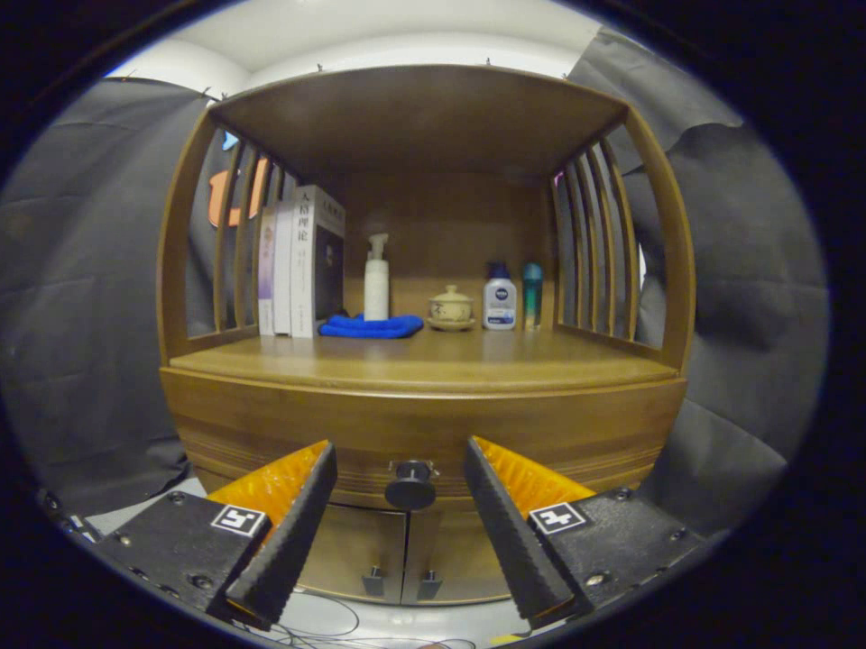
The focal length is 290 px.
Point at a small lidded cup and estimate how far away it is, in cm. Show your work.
Pixel: (451, 308)
Opposite edges: (428, 308), (473, 308)
Span in the image = 473 − 428 = 45 px
Actual span ≈ 7.6 cm
Depth = focal length × actual span / span in the image = 290 × 7.6 / 45 = 49.0 cm
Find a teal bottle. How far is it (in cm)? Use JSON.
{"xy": [532, 293], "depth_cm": 50.9}
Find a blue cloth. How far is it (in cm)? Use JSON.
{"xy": [370, 326], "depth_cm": 43.7}
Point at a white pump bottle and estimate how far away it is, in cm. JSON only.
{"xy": [377, 284], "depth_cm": 51.8}
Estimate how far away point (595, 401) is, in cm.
19.6
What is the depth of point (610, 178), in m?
0.280
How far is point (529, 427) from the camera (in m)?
0.208
